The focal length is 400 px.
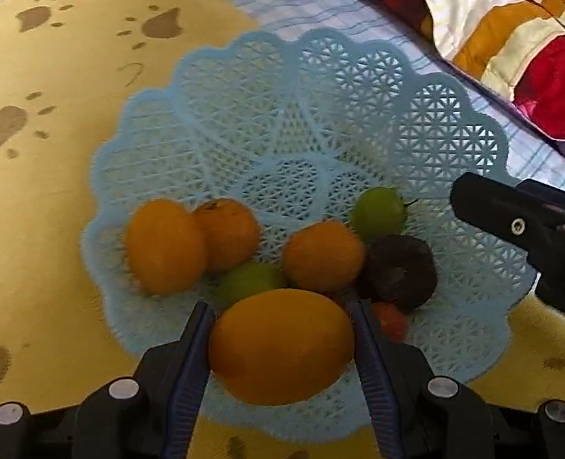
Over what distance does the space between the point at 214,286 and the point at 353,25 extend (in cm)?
30.0

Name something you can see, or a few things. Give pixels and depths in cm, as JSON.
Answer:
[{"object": "orange", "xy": [281, 345], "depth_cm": 10.4}, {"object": "blue basket", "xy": [327, 105], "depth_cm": 24.1}]

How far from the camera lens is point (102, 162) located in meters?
0.17

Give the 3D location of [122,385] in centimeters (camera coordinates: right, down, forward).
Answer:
(-3.6, 3.5, 8.0)

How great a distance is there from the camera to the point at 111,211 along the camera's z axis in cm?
17.2

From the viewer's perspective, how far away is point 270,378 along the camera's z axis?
0.342ft

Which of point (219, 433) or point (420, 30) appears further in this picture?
point (420, 30)

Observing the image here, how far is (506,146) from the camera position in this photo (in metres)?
0.19

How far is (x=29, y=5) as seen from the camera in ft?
1.01

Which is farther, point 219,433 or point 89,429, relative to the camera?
point 219,433

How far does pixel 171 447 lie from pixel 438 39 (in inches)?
14.33

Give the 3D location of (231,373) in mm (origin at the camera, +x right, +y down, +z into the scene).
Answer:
(-14, 40, 106)

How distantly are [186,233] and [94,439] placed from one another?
11.0cm

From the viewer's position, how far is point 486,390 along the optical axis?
0.17 m

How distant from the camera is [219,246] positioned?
183 millimetres

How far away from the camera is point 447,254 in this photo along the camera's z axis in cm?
20.6

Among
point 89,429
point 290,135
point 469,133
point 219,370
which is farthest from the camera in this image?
point 290,135

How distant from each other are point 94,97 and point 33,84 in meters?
0.06
